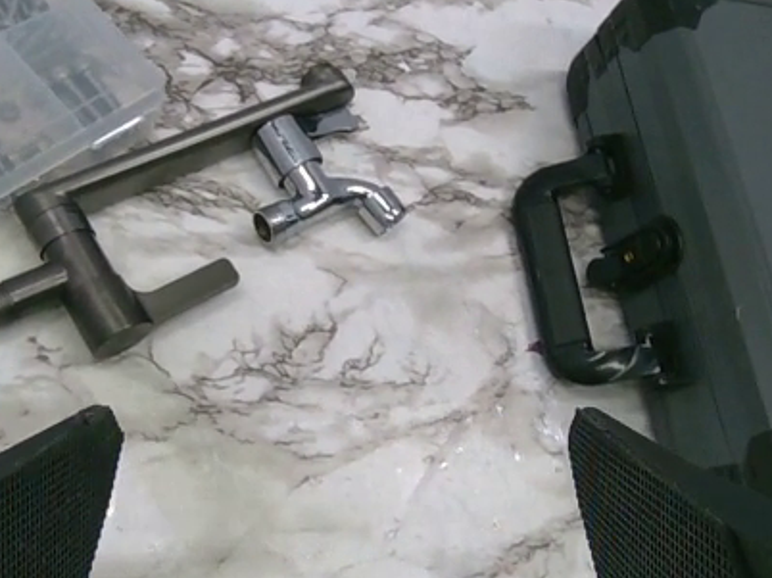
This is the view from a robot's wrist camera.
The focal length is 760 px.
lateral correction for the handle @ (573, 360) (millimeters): 115 right
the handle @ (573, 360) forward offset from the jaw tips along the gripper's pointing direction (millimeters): 173
